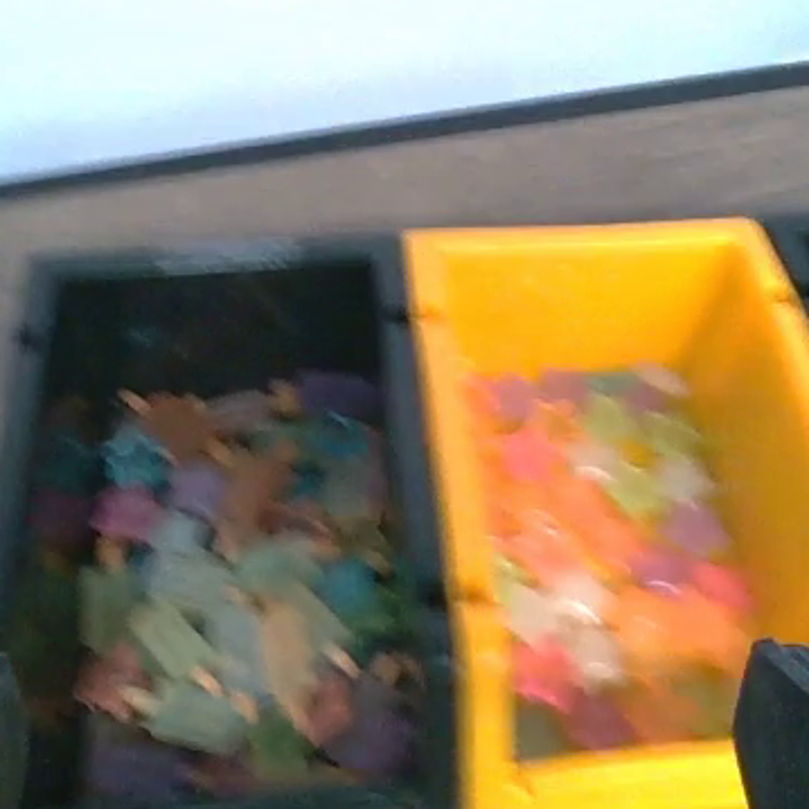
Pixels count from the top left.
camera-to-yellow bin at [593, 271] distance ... 0.294 meters
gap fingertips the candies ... 0.232 meters
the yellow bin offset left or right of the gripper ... 0.072 meters to the right
